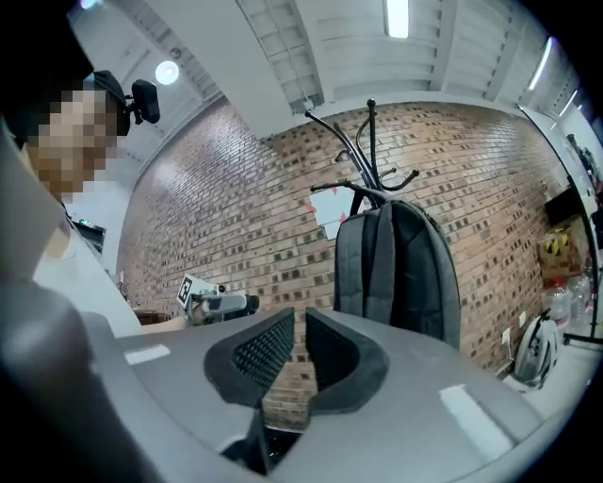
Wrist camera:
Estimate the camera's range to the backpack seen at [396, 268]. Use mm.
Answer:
209 mm
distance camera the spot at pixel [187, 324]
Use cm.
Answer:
21.2 cm
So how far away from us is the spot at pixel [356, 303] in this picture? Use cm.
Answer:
24.9 cm
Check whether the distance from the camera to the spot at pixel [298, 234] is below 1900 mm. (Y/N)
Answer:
Y
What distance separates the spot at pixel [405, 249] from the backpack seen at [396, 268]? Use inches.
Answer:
1.4 in
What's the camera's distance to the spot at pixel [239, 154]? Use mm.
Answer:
1207 mm
